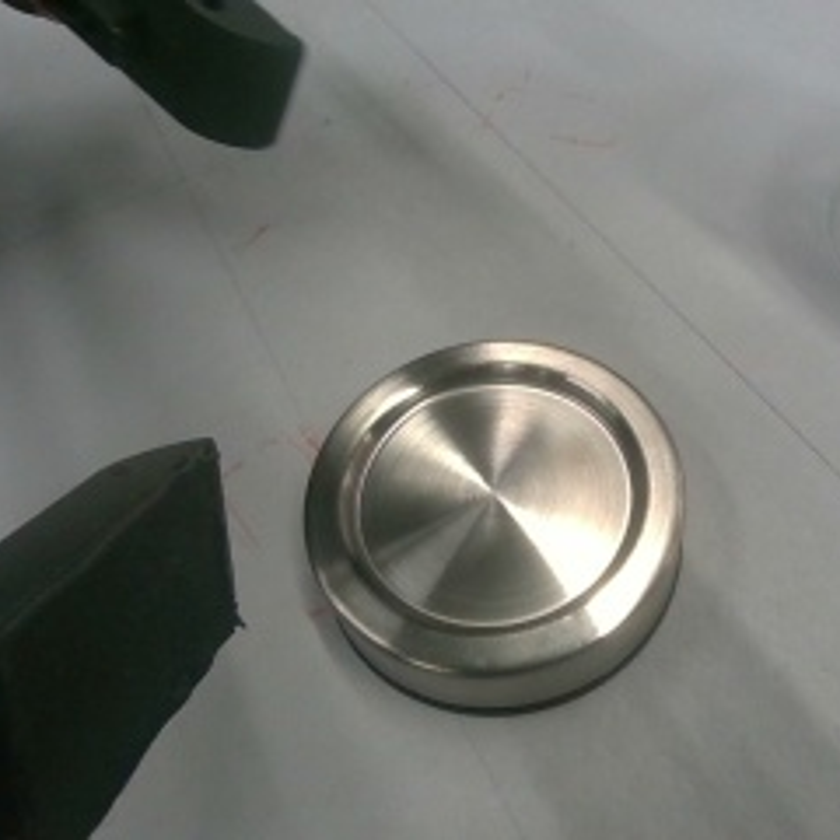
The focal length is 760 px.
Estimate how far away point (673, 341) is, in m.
0.184
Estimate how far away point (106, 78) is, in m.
0.270
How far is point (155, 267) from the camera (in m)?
0.211
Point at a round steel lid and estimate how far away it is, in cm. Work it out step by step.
Location: (491, 509)
Endpoints: (306, 526), (680, 526)
Size in the image = 680 - 306 = 374 px
Physical size ≈ 6.9 cm
Distance = focal length · physical size / size in the image = 760 · 6.9 / 374 = 14.0 cm
